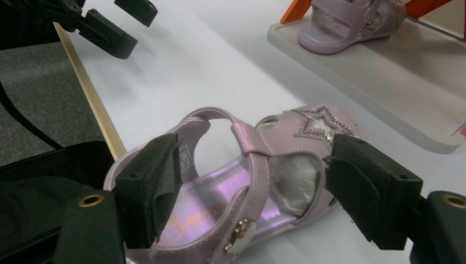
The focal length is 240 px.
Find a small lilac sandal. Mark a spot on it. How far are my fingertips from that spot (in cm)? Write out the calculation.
Where the fingertips would meet: at (251, 150), depth ≈ 11.2 cm
Small lilac sandal: at (263, 196), depth ≈ 10.3 cm
Ahead = object depth - fingertip depth = 10.3 - 11.2 = -0.9 cm
Right of the fingertips ≈ 0.4 cm
Down from the fingertips ≈ 1.9 cm
Total distance = √(ahead² + right² + down²) = √((-0.9)² + 0.4² + 1.9²) = 2.1 cm
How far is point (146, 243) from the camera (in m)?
0.068
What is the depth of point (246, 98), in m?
0.232
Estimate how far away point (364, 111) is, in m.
0.233
